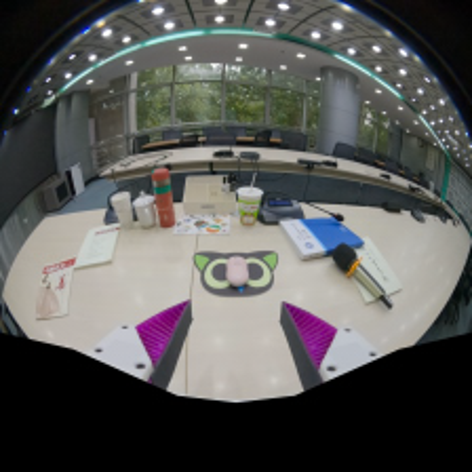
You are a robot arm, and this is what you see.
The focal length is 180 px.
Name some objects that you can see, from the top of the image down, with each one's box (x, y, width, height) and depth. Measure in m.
red thermos bottle: [152, 169, 23, 59], 0.607 m
beige storage box: [183, 175, 53, 40], 0.769 m
green paper cup: [236, 188, 27, 37], 0.619 m
white ceramic mug: [133, 192, 23, 36], 0.603 m
sticker sheet: [175, 215, 55, 19], 0.699 m
red and white leaflet: [76, 223, 44, 45], 0.549 m
black conference microphone: [333, 242, 59, 66], 0.470 m
cat-shaped mouse pad: [194, 251, 84, 46], 0.531 m
pink computer mouse: [225, 257, 24, 30], 0.453 m

